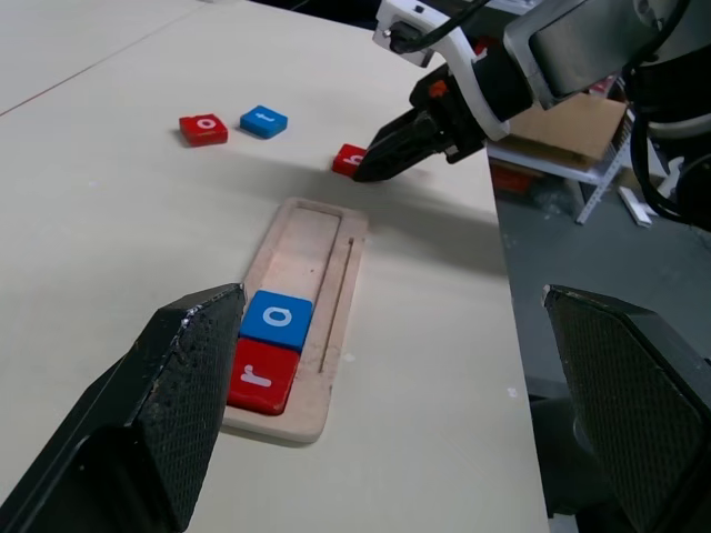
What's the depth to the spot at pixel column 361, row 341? 24.3 cm
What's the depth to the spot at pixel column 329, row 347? 23.0 cm
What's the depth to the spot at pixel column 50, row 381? 19.4 cm
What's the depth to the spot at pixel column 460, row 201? 37.4 cm
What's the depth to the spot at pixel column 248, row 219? 30.0 cm
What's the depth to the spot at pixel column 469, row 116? 30.5 cm
